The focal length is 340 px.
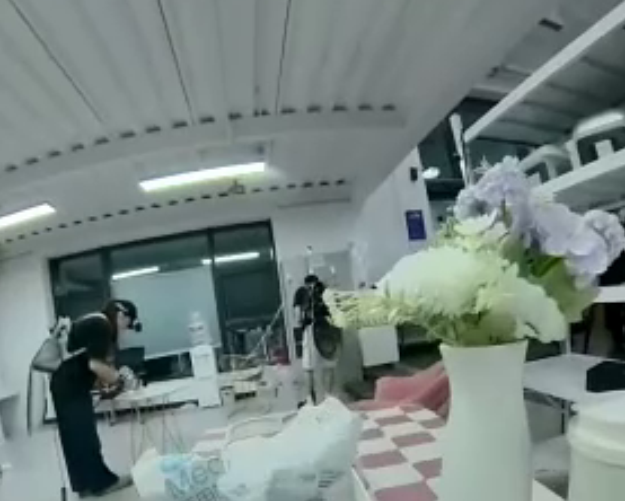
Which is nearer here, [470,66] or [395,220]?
[470,66]

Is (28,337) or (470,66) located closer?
(470,66)

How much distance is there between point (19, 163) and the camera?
2.774 m

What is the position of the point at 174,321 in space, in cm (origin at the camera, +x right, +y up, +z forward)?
(-187.9, -90.8, 434.8)

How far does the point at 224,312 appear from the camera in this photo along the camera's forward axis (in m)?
4.483

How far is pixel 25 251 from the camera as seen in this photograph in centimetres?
413.3

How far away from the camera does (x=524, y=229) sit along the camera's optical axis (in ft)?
0.927

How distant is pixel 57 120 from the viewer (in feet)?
8.146

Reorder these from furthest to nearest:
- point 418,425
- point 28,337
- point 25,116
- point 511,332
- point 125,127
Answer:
point 28,337 > point 125,127 > point 25,116 > point 418,425 > point 511,332

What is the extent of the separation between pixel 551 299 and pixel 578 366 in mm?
1651

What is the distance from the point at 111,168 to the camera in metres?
3.479

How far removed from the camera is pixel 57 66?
6.475 feet

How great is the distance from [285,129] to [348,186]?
192.2 centimetres

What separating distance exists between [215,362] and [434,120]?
12.684 feet

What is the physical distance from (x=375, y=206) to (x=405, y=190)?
52.9 centimetres

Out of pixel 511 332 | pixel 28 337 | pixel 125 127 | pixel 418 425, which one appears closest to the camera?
pixel 511 332

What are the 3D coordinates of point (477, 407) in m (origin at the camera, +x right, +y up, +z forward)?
(0.144, -0.123, 0.256)

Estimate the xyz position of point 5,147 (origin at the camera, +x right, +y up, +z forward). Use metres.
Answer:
(-2.686, 1.142, 2.485)

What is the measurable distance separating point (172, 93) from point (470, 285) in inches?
119.79

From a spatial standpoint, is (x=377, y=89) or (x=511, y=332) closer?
(x=511, y=332)

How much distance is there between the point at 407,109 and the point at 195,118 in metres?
2.021

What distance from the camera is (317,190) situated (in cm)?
497.8

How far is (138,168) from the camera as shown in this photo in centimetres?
363.4
